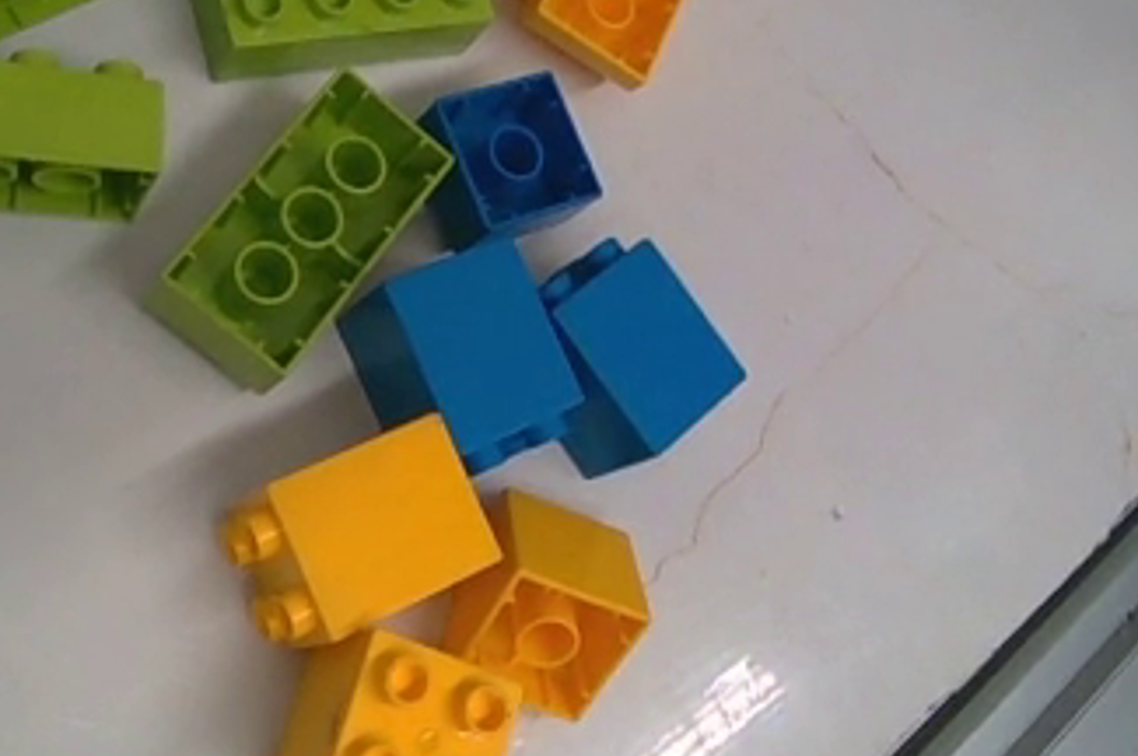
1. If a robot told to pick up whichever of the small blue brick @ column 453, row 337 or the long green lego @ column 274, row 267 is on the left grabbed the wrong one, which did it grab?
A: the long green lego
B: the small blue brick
B
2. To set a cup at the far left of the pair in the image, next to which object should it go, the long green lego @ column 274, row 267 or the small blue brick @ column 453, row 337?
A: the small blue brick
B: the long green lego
B
